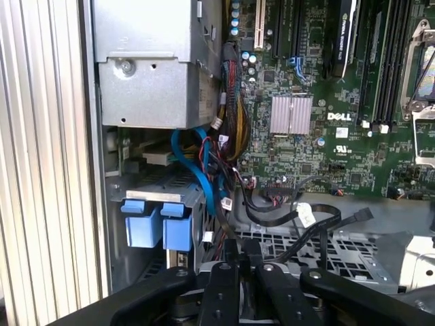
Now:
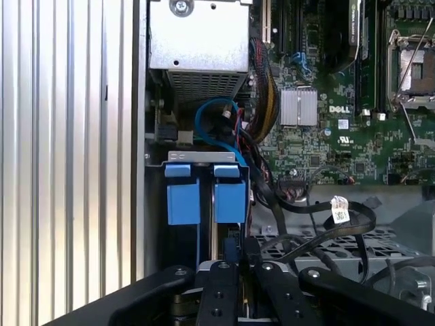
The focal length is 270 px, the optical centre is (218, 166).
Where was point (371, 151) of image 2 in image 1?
[371, 162]
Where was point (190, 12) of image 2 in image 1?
[134, 72]
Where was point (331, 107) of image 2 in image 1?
[330, 114]
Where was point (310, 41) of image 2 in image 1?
[312, 39]
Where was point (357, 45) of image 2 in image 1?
[346, 61]
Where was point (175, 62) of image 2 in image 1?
[123, 120]
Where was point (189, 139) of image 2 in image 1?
[163, 162]
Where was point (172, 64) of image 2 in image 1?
[121, 122]
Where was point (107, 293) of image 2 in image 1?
hidden
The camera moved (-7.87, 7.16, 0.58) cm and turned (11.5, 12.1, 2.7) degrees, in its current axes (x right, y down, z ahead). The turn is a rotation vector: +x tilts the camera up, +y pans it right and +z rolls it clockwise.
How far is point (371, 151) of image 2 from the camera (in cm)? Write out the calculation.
Same point in image 1: (371, 162)
Lens distortion: small
Without the rotation = (371, 162) rotated by (-11.5, -12.1, -2.7) degrees = (305, 209)
Disparity in x = 305 − 371 = -66 px
Pixels from centre = 305 − 218 = 87 px
Depth = (focal length × move right − pixels from centre × move ahead) / disparity = (270 × (-7.87) − 87 × 0.58) / (-66) = (-2124.9 − 50.46) / (-66) = -2175.36 / (-66) = 33.0 cm
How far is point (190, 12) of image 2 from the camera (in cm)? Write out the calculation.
Same point in image 1: (134, 72)
Lens distortion: small
Without the rotation = (134, 72) rotated by (-11.5, -12.1, -2.7) degrees = (69, 129)
Disparity in x = 69 − 190 = -121 px
Pixels from centre = 69 − 218 = -149 px
Depth = (focal length × move right − pixels from centre × move ahead) / disparity = (270 × (-7.87) − (-149) × 0.58) / (-121) = (-2124.9 − (-86.42)) / (-121) = -2038.48 / (-121) = 16.8 cm
